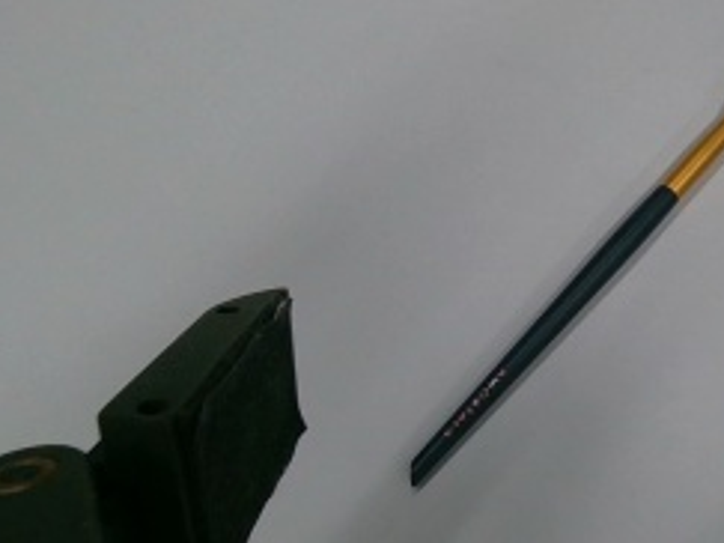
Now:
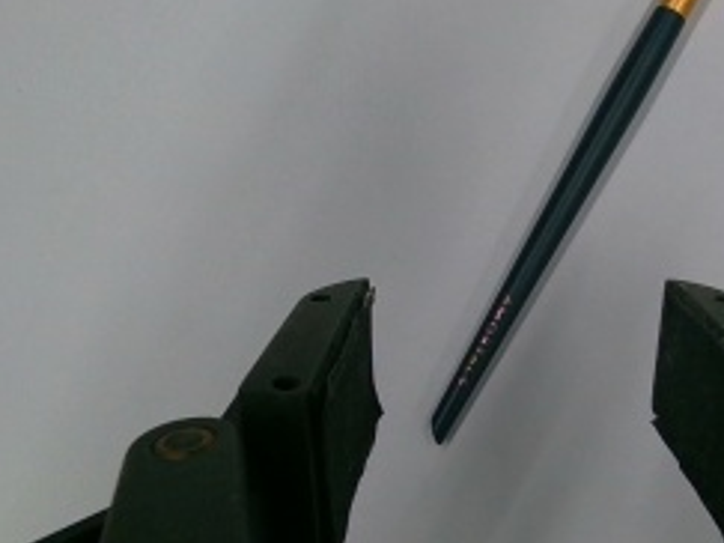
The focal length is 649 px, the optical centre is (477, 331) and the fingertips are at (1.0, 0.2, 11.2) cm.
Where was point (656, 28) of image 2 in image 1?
[657, 199]
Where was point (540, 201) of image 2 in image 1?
[539, 309]
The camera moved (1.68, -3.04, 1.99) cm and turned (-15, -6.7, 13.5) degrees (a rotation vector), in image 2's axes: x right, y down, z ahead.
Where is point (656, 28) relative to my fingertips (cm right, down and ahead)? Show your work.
Match in image 1: (657, 199)
Lens distortion: small
With the camera's turn undone = (657, 199) rotated by (15, 6.7, -13.5) degrees = (702, -57)
Disparity in y = -57 − 28 = -85 px
Pixels from centre = -57 − 331 = -388 px
Depth = (focal length × move down − pixels from centre × move ahead) / disparity = (649 × (-3.04) − (-388) × 1.99) / (-85) = (-1972.96 − (-772.12)) / (-85) = -1200.84 / (-85) = 14.1 cm
Right of the camera = (x − centre x) × depth / focal length = (656 − 477) × 14.1 / 649 = 3.9 cm
Down from the camera = (y − centre y) × depth / focal length = (28 − 331) × 14.1 / 649 = -6.6 cm
Offset = (right, down, depth) − fingertips = (3.9, -6.6, 14.1) − (1.0, 0.2, 11.2) = (2.9, -6.8, 2.9) cm
If I closed now, would that point be between the fingertips? no
